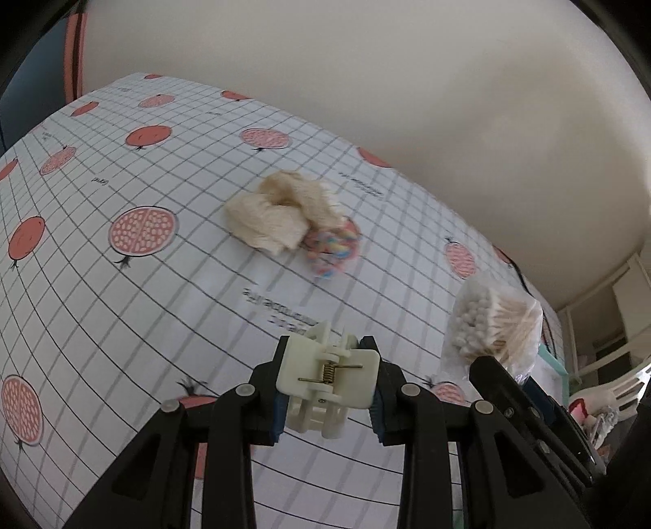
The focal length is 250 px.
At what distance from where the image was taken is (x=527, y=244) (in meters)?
0.417

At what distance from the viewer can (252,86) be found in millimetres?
413

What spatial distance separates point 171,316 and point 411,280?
0.228 metres

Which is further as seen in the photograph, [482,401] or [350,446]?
[350,446]

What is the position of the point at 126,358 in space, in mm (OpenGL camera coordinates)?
(-138, -55, -128)

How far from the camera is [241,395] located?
0.241 feet

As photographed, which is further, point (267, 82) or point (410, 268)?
point (267, 82)

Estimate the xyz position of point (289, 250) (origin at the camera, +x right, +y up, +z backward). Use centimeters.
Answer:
(-3.1, 2.6, -22.0)

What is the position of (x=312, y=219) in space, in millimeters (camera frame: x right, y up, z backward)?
(-10, 50, -204)

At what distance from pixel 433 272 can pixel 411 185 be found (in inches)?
6.62

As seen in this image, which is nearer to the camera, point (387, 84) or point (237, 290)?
point (237, 290)

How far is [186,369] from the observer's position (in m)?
0.143

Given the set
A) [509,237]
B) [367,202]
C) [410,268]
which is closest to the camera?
[410,268]

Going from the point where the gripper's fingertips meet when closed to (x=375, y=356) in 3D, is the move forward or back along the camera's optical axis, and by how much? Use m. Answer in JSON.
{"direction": "back", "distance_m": 0.040}

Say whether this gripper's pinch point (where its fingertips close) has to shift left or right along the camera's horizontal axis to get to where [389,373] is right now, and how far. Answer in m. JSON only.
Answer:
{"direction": "right", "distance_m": 0.025}

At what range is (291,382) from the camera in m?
0.081

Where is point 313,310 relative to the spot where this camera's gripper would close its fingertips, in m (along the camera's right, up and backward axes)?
(-0.009, 0.010, -0.070)

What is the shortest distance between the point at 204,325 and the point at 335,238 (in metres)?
0.124

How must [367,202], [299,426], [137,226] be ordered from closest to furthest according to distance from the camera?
[299,426], [137,226], [367,202]

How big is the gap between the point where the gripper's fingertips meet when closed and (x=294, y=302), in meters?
0.073

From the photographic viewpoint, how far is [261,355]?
168 millimetres

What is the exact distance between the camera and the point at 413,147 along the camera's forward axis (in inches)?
15.92

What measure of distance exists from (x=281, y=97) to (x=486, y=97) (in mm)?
400

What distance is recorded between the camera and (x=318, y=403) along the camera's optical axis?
87 millimetres

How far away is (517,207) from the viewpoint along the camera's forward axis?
38.0 cm

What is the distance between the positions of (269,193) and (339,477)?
0.243 meters

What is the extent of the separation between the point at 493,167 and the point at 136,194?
0.549 metres
